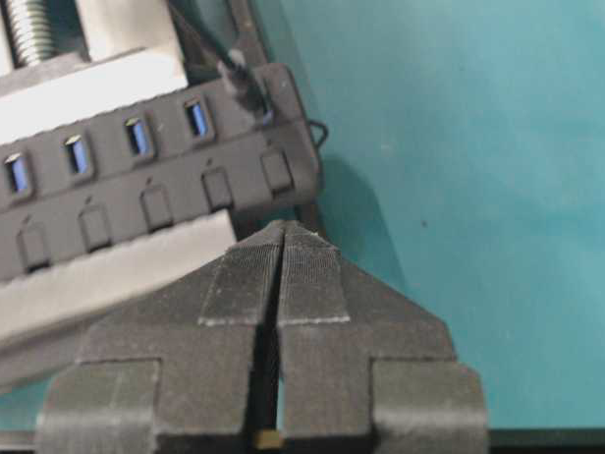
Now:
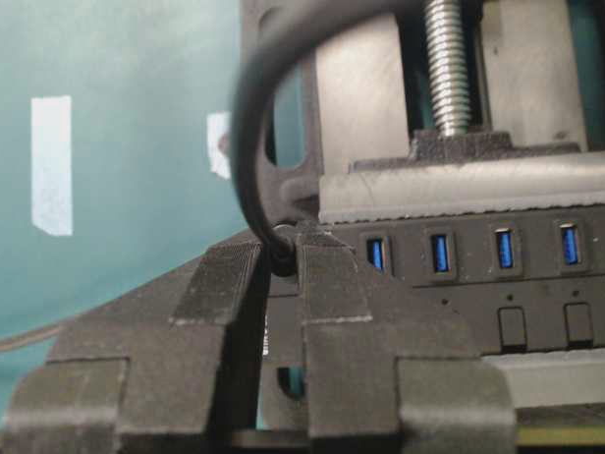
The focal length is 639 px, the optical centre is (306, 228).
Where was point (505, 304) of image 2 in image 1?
[85, 207]
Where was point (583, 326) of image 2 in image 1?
[161, 208]
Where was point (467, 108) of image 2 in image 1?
[47, 41]
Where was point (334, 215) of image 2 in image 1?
out of view
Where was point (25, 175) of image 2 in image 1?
out of view
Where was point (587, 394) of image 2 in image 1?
[174, 271]
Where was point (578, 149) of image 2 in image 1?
[143, 49]
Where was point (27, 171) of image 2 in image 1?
out of view
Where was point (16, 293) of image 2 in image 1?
out of view
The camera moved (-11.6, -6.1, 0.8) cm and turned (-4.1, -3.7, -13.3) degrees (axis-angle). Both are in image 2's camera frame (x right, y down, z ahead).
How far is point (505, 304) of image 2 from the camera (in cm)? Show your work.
Match in image 1: (85, 207)
Lens distortion: small
Without the rotation = (85, 207) rotated by (4.1, 3.7, 13.3) degrees = (144, 117)
Parallax in x = 144 - 505 = -361 px
Pixels from centre = 144 - 306 = -162 px
Depth = (focal length × move right - pixels from centre × move ahead) / parallax = (639 × (-11.6) - (-162) × 0.8) / (-361) = (-7412.4 - (-129.6)) / (-361) = -7282.8 / (-361) = 20.2 cm
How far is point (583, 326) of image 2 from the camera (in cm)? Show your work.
Match in image 1: (161, 208)
Lens distortion: small
Without the rotation = (161, 208) rotated by (4.1, 3.7, 13.3) degrees = (216, 135)
Parallax in x = 216 - 583 = -367 px
Pixels from centre = 216 - 306 = -90 px
Depth = (focal length × move right - pixels from centre × move ahead) / parallax = (639 × (-11.6) - (-90) × 0.8) / (-367) = (-7412.4 - (-72)) / (-367) = -7340.4 / (-367) = 20.0 cm
